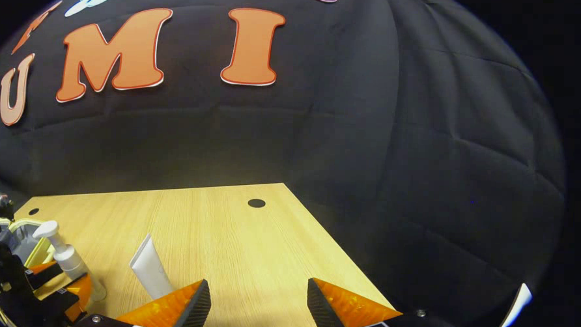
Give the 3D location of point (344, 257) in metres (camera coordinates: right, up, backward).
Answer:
(0.125, -0.223, -0.402)

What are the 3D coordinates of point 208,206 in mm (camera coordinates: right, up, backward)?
(-226, -133, -532)

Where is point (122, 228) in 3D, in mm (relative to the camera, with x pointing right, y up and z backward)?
(-400, -168, -360)

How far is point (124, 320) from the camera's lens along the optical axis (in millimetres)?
49

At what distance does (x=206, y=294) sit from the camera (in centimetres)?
11.1

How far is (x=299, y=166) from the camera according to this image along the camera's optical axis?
2.474ft

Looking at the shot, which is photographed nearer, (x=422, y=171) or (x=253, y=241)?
(x=253, y=241)

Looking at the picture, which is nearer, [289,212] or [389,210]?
[289,212]

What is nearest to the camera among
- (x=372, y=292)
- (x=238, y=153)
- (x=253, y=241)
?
(x=372, y=292)

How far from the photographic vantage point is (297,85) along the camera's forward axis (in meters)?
0.601

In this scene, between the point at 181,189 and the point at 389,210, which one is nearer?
the point at 181,189

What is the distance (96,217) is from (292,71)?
0.742 metres

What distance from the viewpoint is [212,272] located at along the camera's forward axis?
30.7cm

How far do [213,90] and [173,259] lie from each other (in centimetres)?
48.0

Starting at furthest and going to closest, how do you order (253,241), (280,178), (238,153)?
(280,178) → (238,153) → (253,241)

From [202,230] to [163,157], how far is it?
0.925 feet

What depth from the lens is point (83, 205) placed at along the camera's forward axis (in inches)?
15.59

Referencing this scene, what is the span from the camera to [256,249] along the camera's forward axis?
397 mm

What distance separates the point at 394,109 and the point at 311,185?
435 millimetres

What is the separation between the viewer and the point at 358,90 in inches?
24.93

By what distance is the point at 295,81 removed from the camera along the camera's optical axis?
1.943 feet

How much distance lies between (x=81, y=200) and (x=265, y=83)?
73.1cm

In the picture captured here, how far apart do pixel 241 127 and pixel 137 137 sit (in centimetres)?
30.8
